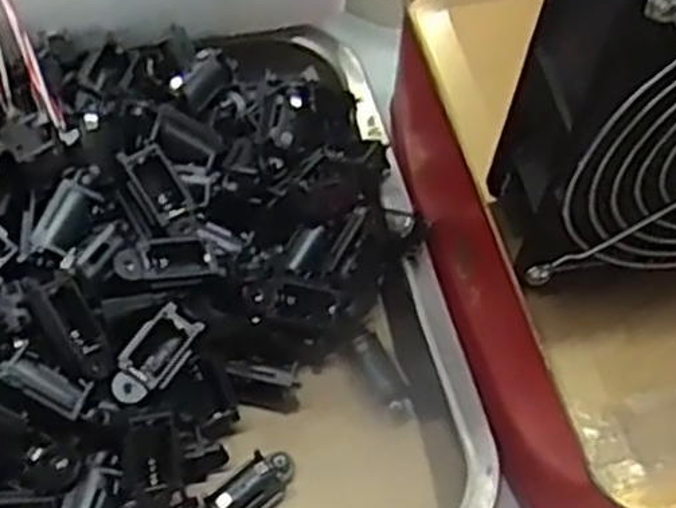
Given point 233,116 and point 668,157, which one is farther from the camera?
point 233,116

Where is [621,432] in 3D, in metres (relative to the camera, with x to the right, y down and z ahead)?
(0.086, 0.054, 0.269)

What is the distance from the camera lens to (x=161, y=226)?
32.7 centimetres

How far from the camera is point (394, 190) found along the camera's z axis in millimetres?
375

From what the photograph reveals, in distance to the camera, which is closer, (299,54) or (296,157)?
(296,157)

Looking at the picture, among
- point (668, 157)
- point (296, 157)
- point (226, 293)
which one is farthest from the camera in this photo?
point (296, 157)

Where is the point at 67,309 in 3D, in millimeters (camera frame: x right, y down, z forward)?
(-88, 19, 297)

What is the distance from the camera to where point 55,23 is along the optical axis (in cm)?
39.0

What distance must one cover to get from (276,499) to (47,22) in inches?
8.58

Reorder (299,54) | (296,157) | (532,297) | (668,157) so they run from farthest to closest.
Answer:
(299,54), (296,157), (532,297), (668,157)

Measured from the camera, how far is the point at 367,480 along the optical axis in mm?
322

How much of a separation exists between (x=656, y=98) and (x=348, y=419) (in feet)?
0.524

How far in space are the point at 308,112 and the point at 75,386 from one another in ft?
0.492

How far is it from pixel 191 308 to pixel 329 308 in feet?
0.169

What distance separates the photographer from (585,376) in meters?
0.279

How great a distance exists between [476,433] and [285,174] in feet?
0.415

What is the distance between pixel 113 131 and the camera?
0.337 m

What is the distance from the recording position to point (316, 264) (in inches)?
13.56

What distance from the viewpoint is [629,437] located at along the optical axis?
10.52 inches

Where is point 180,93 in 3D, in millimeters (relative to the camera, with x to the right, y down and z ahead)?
(-61, -60, 364)

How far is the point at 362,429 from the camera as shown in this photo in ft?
1.090

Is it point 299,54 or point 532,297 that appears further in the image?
point 299,54

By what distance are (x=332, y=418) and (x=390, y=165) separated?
0.109 m
